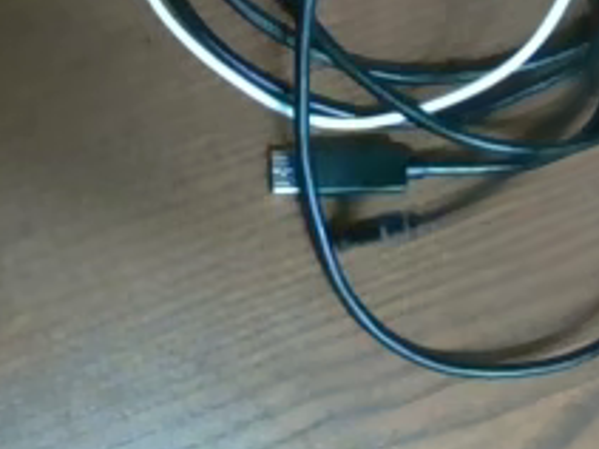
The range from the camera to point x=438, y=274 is 0.281 metres.
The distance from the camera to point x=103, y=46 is 0.260 metres.
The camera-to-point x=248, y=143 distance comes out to 0.269 metres.
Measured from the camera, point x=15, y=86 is 0.253 metres away.
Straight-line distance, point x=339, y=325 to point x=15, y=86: 0.113 metres.
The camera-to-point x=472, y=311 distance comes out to 0.282 metres.
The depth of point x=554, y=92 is 0.299 metres.
